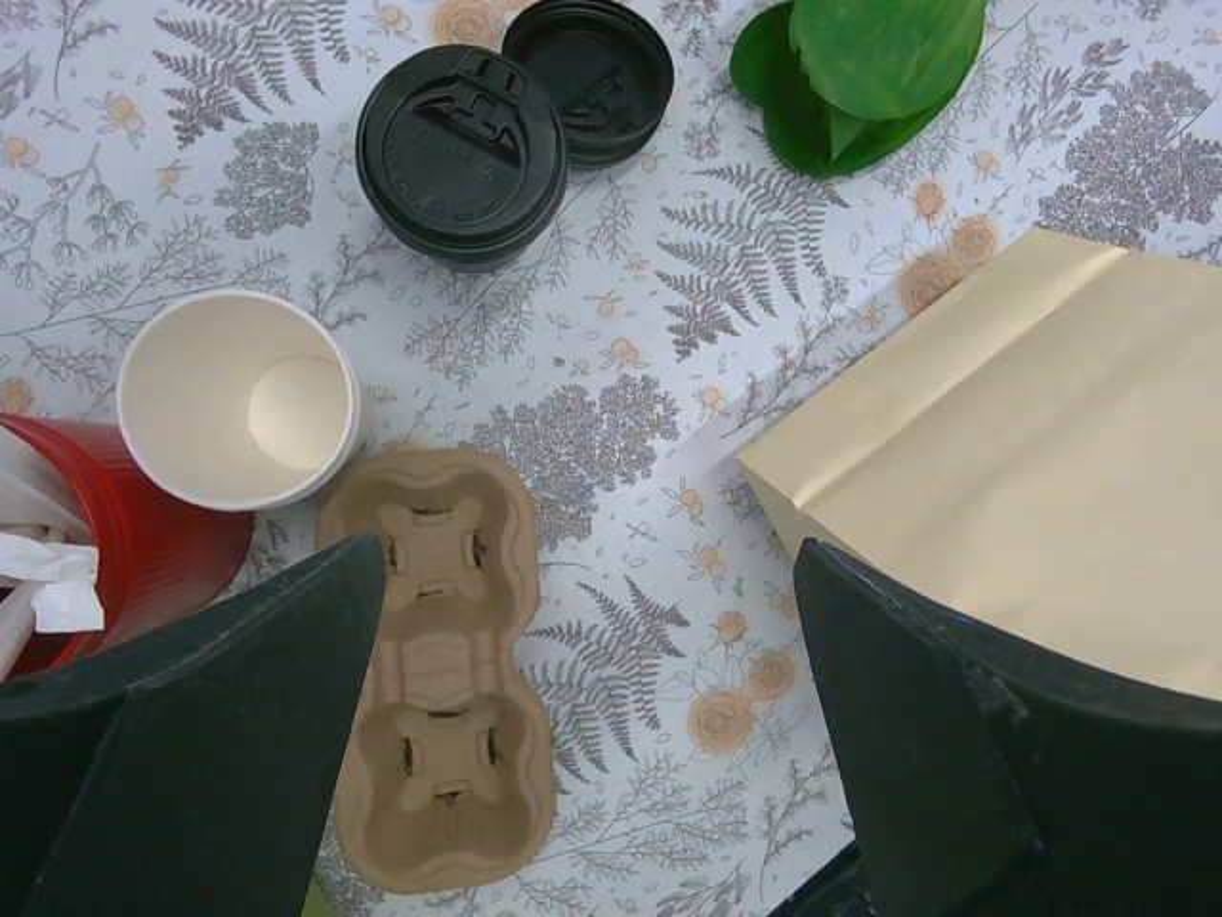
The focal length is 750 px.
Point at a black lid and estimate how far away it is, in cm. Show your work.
Location: (461, 138)
Edges: (385, 76), (539, 230)
Size in pixels = sqrt((539 - 385)**2 + (230 - 76)**2) = 218 px
Actual size ~ 8.7 cm
Distance = focal length * actual size / size in pixels = 750 * 8.7 / 218 = 29.9 cm
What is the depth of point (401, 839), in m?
0.374
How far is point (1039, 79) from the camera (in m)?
0.462
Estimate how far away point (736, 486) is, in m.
0.445
